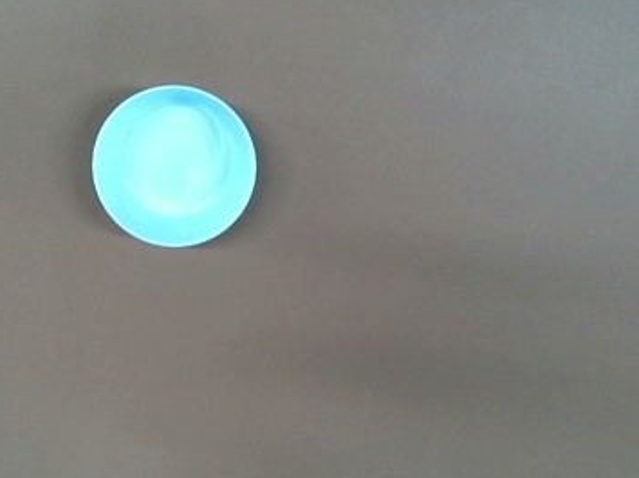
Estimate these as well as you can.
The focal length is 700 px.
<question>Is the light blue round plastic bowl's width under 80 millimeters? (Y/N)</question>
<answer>N.</answer>
